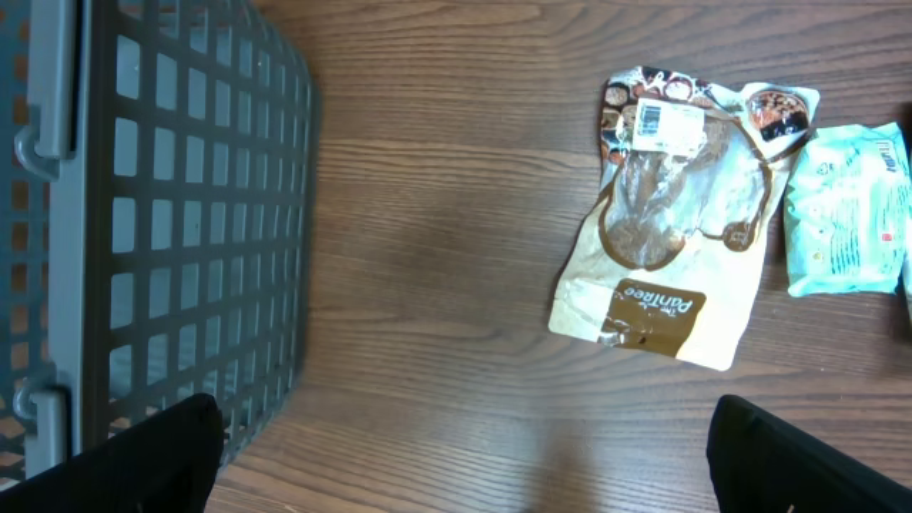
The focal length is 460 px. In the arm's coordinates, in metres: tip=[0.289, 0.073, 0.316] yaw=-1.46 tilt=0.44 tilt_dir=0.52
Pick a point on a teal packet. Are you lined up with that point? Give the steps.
Teal packet: pixel (852, 207)
Where the gripper would land: (523, 277)
Gap right in the picture ≈ 0.240 m
Gap up in the picture ≈ 0.062 m
Picture right, in the arm's axes = (cos(yaw), sin(yaw)) = (cos(-1.46), sin(-1.46)) = (0.111, -0.994)
Picture up, in the arm's axes = (-sin(yaw), cos(yaw)) = (0.994, 0.111)
Move = gap right × picture right + gap up × picture up = 0.240 × (0.111, -0.994) + 0.062 × (0.994, 0.111) = (0.088, -0.232) m
Goal = tip + move = (0.289, 0.073) + (0.088, -0.232) = (0.377, -0.159) m
Distance to move = √(0.088² + (-0.232)²) = 0.248 m
Lined up (within 0.02 m)? 0.248 ≥ 0.02, so no
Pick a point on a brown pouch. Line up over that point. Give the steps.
Brown pouch: pixel (677, 214)
Where the gripper would land: (523, 277)
Gap right in the picture ≈ 0.121 m
Gap up in the picture ≈ 0.056 m
Picture right, in the arm's axes = (cos(yaw), sin(yaw)) = (cos(-1.46), sin(-1.46)) = (0.111, -0.994)
Picture up, in the arm's axes = (-sin(yaw), cos(yaw)) = (0.994, 0.111)
Move = gap right × picture right + gap up × picture up = 0.121 × (0.111, -0.994) + 0.056 × (0.994, 0.111) = (0.069, -0.114) m
Goal = tip + move = (0.289, 0.073) + (0.069, -0.114) = (0.358, -0.041) m
Distance to move = √(0.069² + (-0.114)²) = 0.133 m
Lined up before moving (within 0.02 m)? 0.133 ≥ 0.02, so no
